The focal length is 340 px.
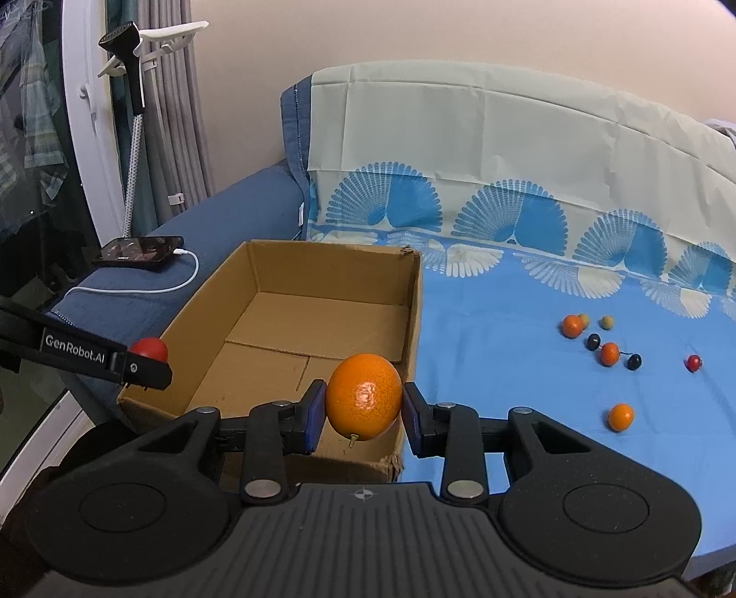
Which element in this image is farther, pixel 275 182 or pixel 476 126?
pixel 275 182

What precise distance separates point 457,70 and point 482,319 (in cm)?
54.3

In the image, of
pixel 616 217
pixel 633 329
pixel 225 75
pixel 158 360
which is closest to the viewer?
pixel 158 360

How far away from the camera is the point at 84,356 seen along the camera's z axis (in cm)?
11.9

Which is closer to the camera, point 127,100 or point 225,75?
point 127,100

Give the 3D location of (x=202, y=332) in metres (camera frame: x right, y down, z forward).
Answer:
(-0.222, 0.034, 0.432)

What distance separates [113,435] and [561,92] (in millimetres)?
993

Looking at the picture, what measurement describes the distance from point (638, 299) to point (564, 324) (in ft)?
0.882

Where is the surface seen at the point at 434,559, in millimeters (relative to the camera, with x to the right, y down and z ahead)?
(10, 37, 40)

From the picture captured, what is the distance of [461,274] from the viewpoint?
671 mm

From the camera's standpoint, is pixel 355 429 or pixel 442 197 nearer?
pixel 355 429

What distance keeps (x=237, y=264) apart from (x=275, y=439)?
0.481 metres

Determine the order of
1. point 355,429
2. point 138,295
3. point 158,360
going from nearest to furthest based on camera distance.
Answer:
point 355,429
point 158,360
point 138,295

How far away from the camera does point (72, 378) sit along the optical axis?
30.4 cm

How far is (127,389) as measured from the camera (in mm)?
288

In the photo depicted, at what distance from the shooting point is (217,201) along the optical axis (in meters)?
0.633

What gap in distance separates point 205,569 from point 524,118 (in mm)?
816

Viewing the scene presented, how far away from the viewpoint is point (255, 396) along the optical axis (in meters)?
0.417

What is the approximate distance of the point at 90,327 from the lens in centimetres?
32.5

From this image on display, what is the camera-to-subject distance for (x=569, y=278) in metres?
0.647

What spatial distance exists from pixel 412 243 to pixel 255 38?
31.52 inches

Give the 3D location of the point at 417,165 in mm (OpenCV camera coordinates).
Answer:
(117, -317, 716)

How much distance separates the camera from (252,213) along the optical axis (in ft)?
2.059
